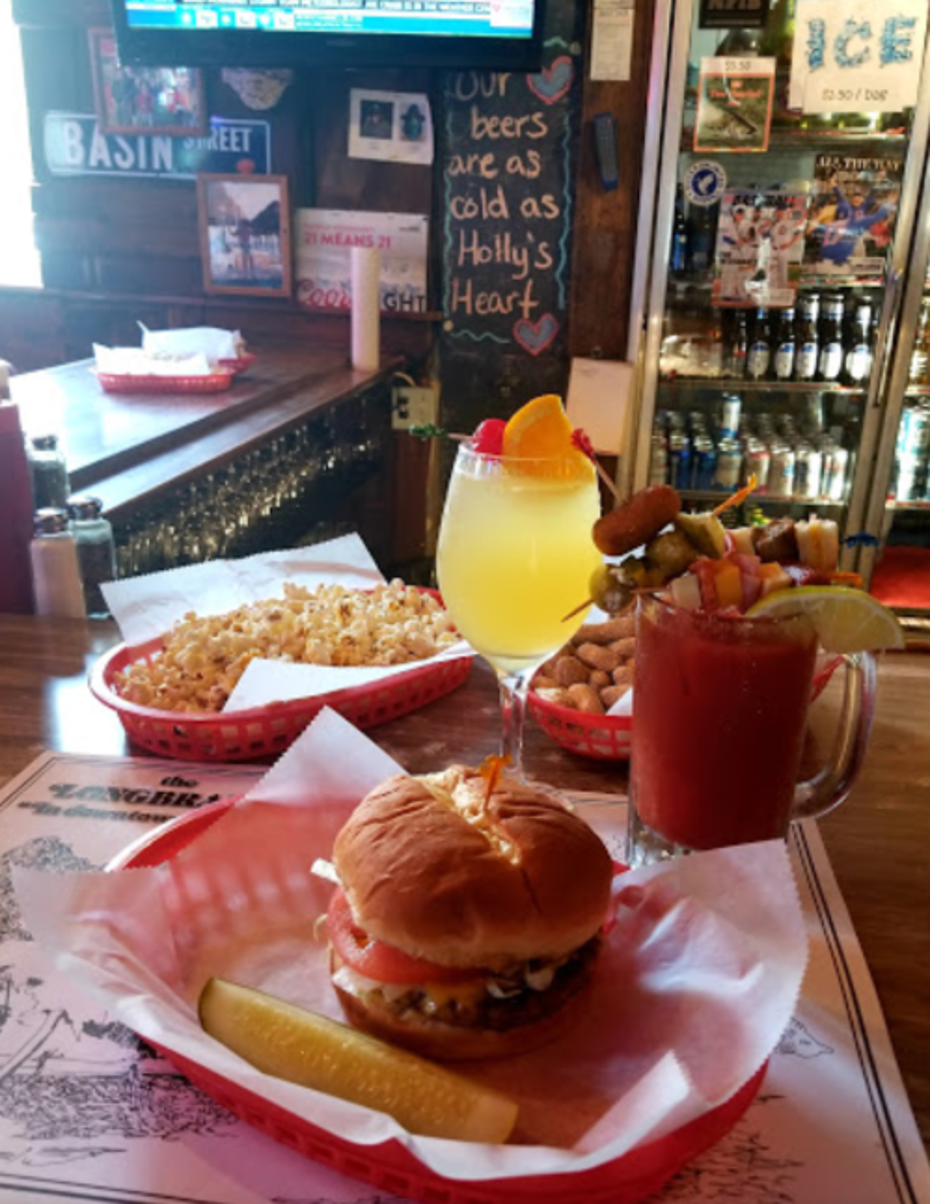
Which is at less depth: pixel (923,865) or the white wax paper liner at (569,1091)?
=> That would be the white wax paper liner at (569,1091).
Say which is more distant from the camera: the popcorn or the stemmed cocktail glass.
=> The popcorn lies farther out.
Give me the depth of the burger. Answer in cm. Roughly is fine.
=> Estimated at 56 centimeters.
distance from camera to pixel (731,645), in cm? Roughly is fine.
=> About 62 centimeters from the camera.
